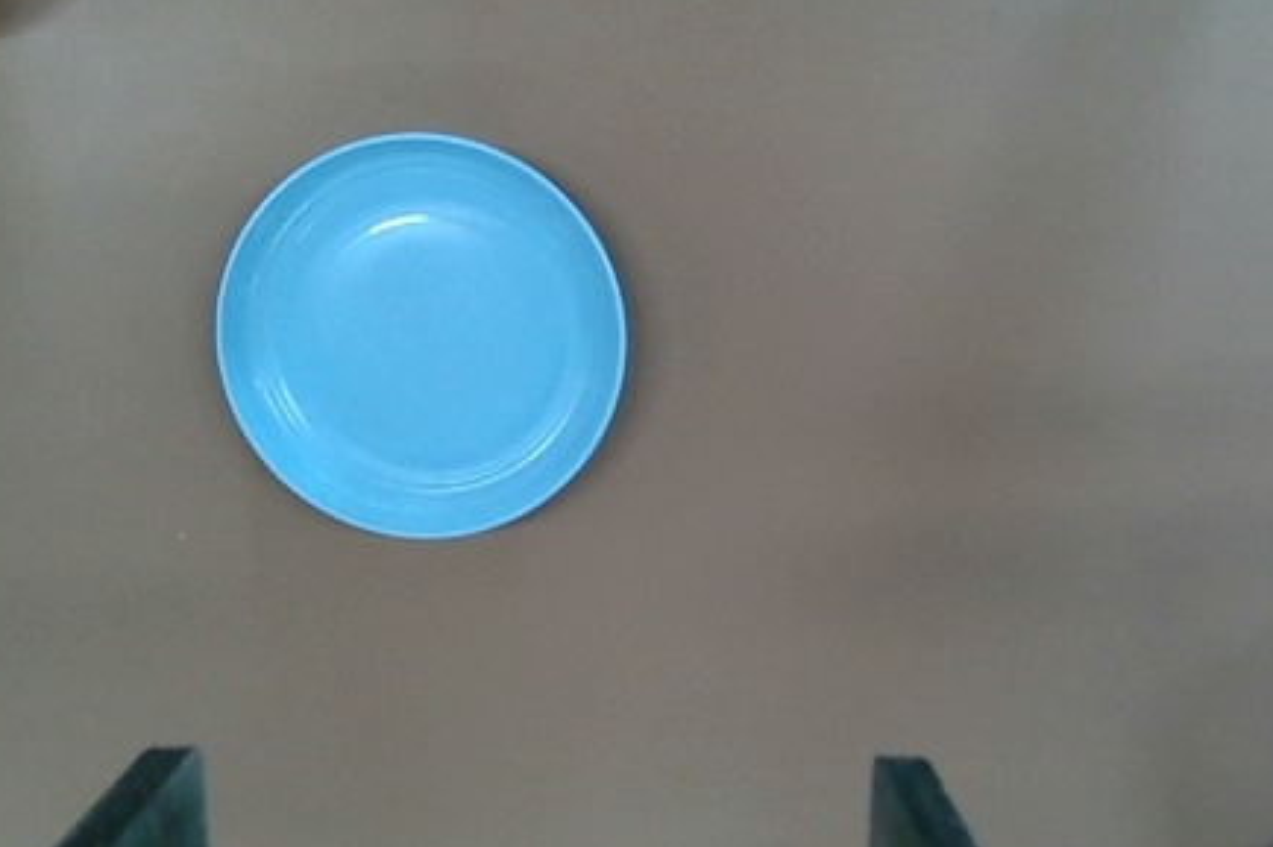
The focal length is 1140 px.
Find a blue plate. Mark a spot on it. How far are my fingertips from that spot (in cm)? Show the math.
Where the fingertips would meet: pixel (548, 783), depth ≈ 16.4 cm
Blue plate: pixel (423, 338), depth ≈ 56.7 cm
Ahead = object depth − fingertip depth = 56.7 − 16.4 = 40.3 cm
Right of the fingertips ≈ -8.9 cm
Down from the fingertips ≈ -7.6 cm
Distance = √(ahead² + right² + down²) = √(40.3² + (-8.9)² + (-7.6)²) = 42.0 cm
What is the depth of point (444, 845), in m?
0.62
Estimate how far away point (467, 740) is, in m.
0.61
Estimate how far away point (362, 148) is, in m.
0.54
